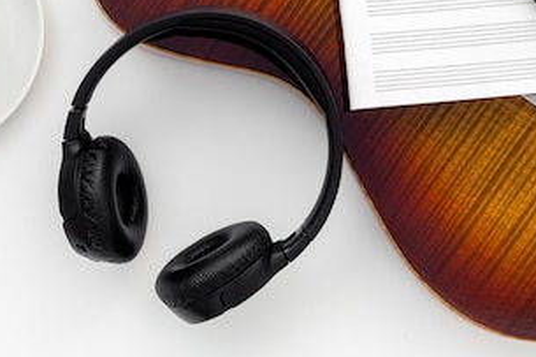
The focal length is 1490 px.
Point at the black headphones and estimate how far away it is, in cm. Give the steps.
Position in the image: (123, 194)
Edges: (155, 289), (253, 18)
Span in the image = sqrt((253 - 155)^2 + (289 - 18)^2) = 288 px
True span ≈ 17.0 cm
Distance = focal length * true span / span in the image = 1490 * 17.0 / 288 = 88.0 cm
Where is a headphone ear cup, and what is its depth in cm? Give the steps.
Position in the image: (218, 271)
Edges: (164, 303), (269, 243)
Span in the image = sqrt((269 - 164)^2 + (303 - 243)^2) = 121 px
True span ≈ 7.1 cm
Distance = focal length * true span / span in the image = 1490 * 7.1 / 121 = 87.4 cm
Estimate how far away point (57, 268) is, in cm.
98.1
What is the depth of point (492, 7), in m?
0.917
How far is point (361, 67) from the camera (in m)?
0.917
